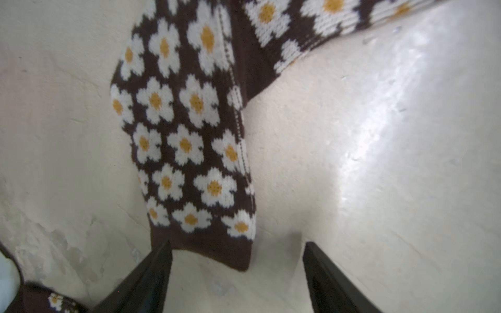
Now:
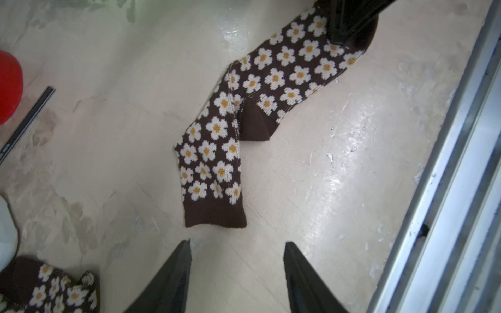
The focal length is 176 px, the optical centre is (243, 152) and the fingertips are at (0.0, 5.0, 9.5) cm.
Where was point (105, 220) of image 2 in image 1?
[96, 251]
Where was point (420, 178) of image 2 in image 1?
out of view
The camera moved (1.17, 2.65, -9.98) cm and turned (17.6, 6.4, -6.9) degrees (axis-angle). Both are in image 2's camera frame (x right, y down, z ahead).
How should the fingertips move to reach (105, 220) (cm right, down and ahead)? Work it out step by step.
In image 1: (96, 251)
Lens distortion: small
With the camera's turn undone = (96, 251) rotated by (-17.6, -6.4, 6.9) degrees = (-11, 332)
Parallax in x = -11 - 105 = -116 px
Pixels from centre = -11 - 243 = -254 px
Depth = (focal length * move right - pixels from centre * move ahead) / parallax = (176 * 1.17 - (-254) * (-9.98)) / (-116) = (205.92 - 2534.92) / (-116) = -2329 / (-116) = 20.1 cm
Right of the camera: about -15.8 cm
Down from the camera: about 7.2 cm
Offset = (right, down, depth) - fingertips = (-15.8, 7.2, 20.1) - (0.0, 5.0, 9.5) = (-15.8, 2.2, 10.6) cm
If I closed now, would that point be between the fingertips? no
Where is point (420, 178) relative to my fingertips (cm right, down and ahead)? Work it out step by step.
In image 1: out of view, so can't triangulate
Depth: about 16.6 cm
Right of the camera: about 16.9 cm
Down from the camera: about 2.3 cm
Offset = (right, down, depth) - fingertips = (16.9, 2.3, 16.6) - (0.0, 5.0, 9.5) = (16.9, -2.7, 7.1) cm
If I closed now, would that point be between the fingertips? no
